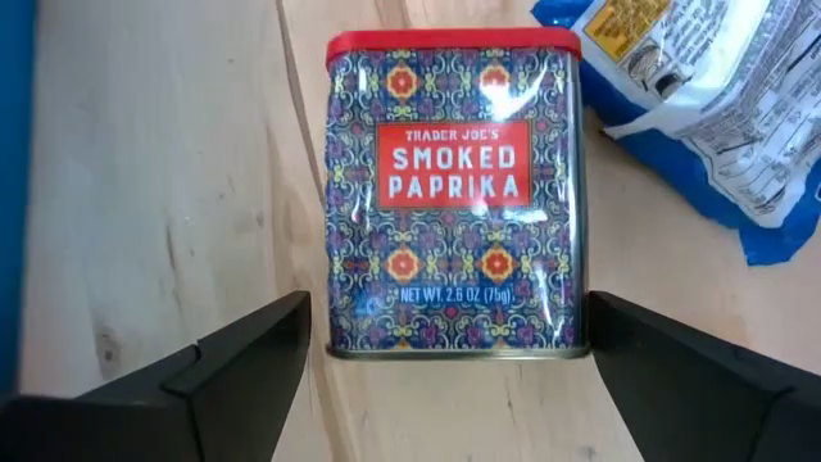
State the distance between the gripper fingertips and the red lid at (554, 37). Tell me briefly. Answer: My estimate: 71 millimeters.
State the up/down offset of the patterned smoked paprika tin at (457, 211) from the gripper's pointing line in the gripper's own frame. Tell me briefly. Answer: 27 millimeters up.
